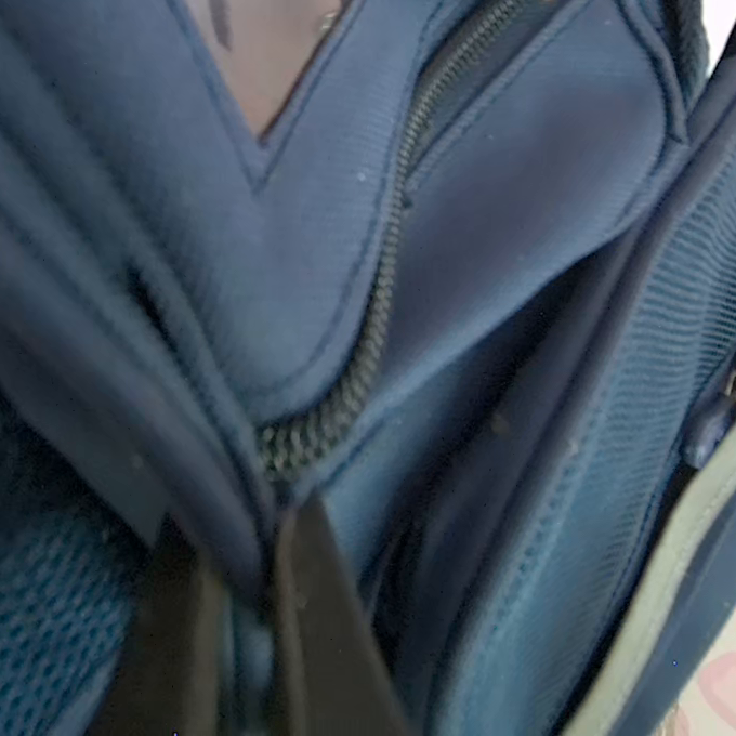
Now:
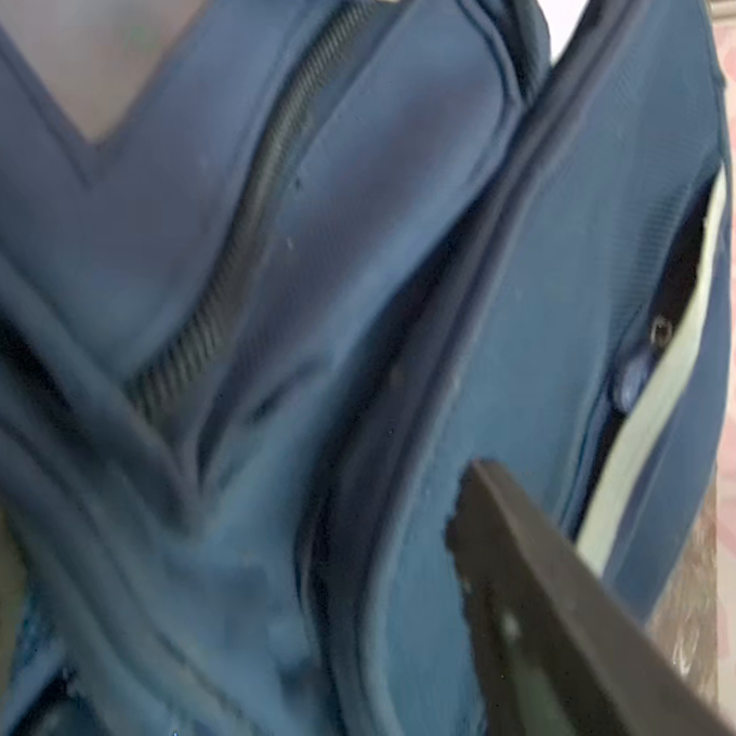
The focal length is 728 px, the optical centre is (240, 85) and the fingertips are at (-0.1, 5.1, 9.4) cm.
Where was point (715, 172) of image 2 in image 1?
out of view
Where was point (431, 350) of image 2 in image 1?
[543, 402]
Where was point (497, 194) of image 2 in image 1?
[630, 234]
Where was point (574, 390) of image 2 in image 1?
[657, 446]
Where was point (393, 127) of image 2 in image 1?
[526, 147]
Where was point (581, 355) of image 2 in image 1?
[670, 410]
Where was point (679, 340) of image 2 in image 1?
out of view
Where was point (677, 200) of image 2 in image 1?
out of view
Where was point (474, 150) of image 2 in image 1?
[625, 188]
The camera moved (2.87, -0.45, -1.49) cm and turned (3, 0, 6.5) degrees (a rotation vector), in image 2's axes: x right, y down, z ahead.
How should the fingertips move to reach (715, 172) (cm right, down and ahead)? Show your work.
Match in image 1: out of view, so can't triangulate
Estimated depth ≈ 26.0 cm
Right of the camera ≈ 17.1 cm
Down from the camera ≈ 2.9 cm
Offset = (right, down, depth) − fingertips = (17.1, 2.9, 26.0) − (-0.1, 5.1, 9.4) = (17.2, -2.2, 16.6) cm
Between the fingers? no
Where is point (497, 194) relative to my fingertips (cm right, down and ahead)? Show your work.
Match in image 1: (630, 234)
Lens distortion: small
With the camera's turn undone = (630, 234) rotated by (-3, 0, -6.5) degrees = (651, 228)
Disparity in x = 651 − 497 = 154 px
Pixels from centre = 651 − 240 = 411 px
Depth = (focal length × move right − pixels from centre × move ahead) ÷ disparity = (728 × 2.87 − 411 × (-1.49)) ÷ 154 = (2089.36 − (-612.39)) ÷ 154 = 2701.75 ÷ 154 = 17.5 cm
Right of the camera ≈ 6.2 cm
Down from the camera ≈ 2.4 cm
Offset = (right, down, depth) − fingertips = (6.2, 2.4, 17.5) − (-0.1, 5.1, 9.4) = (6.3, -2.7, 8.1) cm
Between the fingers? no
